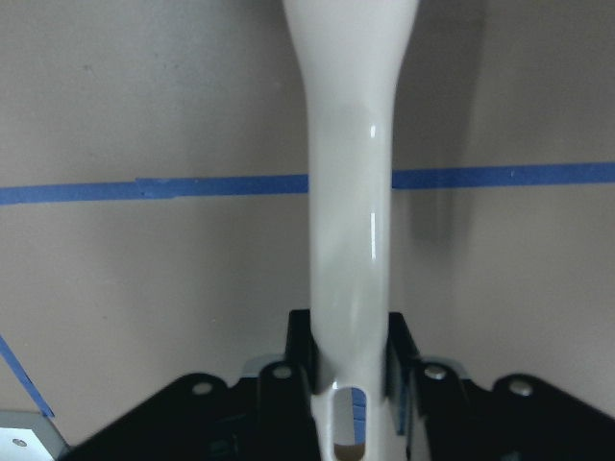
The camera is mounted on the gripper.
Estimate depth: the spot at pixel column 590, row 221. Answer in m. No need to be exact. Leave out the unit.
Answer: 0.21
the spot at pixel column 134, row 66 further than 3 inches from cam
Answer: yes
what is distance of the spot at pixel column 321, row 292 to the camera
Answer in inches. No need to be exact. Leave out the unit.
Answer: 5
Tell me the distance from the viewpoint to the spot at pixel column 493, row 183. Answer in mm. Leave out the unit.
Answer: 202
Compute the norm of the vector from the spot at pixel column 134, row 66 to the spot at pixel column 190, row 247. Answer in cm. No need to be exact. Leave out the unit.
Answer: 9
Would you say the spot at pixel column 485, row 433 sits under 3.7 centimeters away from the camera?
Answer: no
